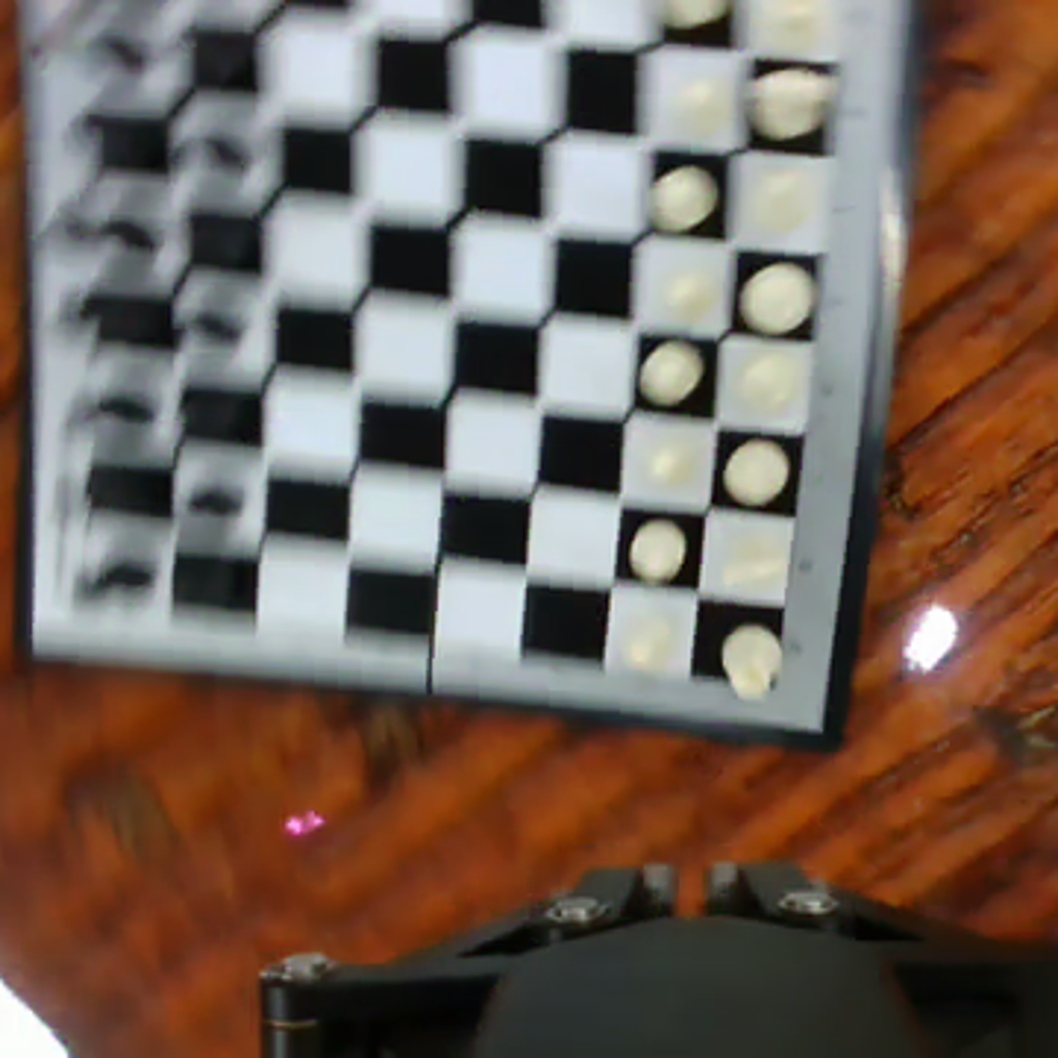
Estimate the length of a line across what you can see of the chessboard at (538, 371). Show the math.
Actual span ≈ 21.9 cm
Edges: (30, 371), (889, 371)
Apparent span = 889 − 30 = 859 px
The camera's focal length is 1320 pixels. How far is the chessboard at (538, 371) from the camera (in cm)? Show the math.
Distance = focal length × actual span / apparent span = 1320 × 21.9 / 859 = 33.7 cm
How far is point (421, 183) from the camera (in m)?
0.33
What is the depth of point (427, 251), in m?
0.33
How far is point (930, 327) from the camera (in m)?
0.35
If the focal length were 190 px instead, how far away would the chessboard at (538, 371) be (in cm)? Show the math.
Distance = focal length × actual span / apparent span = 190 × 21.9 / 859 = 4.8 cm
